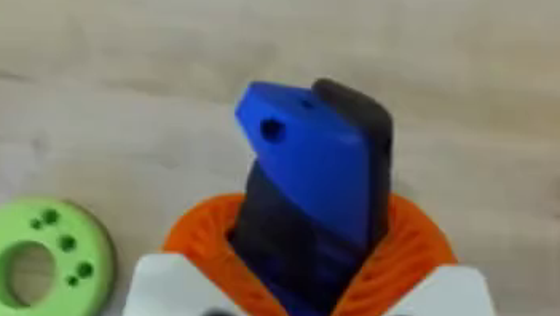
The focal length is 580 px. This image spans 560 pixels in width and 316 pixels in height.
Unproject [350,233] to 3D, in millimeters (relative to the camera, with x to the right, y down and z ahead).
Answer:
(18, 19, 147)

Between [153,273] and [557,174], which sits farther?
[557,174]

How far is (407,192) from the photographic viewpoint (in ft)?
1.16

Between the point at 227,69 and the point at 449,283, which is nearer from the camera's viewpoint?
the point at 449,283

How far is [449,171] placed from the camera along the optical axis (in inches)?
14.00

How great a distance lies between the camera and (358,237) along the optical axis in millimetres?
147

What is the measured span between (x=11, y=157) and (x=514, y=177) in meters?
0.31

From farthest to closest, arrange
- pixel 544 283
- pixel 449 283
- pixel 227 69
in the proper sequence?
pixel 227 69 → pixel 544 283 → pixel 449 283

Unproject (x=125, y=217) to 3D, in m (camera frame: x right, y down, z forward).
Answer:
(-0.093, 0.036, 0.355)

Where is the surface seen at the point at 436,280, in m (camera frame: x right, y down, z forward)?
(0.035, 0.027, 0.128)

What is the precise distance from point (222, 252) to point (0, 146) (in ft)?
0.91

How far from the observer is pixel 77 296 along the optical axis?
0.33 metres

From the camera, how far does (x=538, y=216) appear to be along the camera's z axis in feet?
1.14

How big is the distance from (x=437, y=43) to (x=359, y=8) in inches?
2.21

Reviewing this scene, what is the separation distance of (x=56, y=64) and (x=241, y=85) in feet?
0.40

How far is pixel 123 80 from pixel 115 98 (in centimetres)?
1.3

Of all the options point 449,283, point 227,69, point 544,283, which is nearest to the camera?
point 449,283

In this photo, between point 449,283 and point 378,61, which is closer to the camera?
point 449,283

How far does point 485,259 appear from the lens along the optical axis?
0.34 metres

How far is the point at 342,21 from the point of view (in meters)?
0.38

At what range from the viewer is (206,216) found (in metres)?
0.16

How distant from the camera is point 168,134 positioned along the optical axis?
0.37 meters

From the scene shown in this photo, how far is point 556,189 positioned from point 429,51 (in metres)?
0.12
